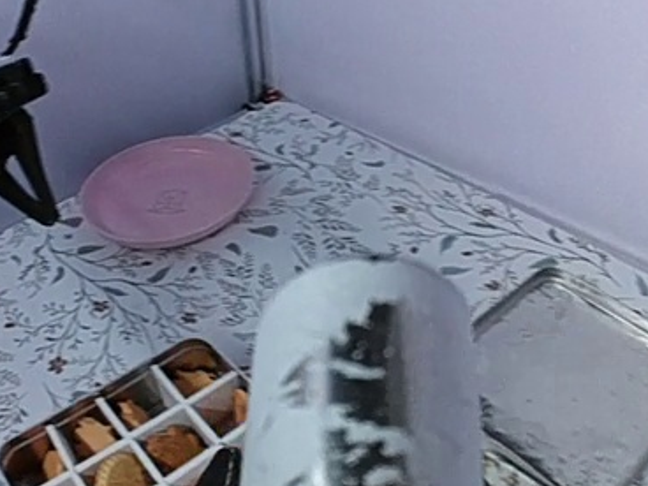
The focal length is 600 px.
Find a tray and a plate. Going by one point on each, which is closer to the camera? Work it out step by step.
Tray: pixel (589, 386), depth ≈ 42.1 cm
Plate: pixel (162, 194), depth ≈ 66.5 cm
Compare the depths: 42.1 < 66.5
Closer to the camera: tray
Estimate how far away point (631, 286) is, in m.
0.512
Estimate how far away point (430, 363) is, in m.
0.074
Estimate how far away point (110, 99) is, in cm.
74.0
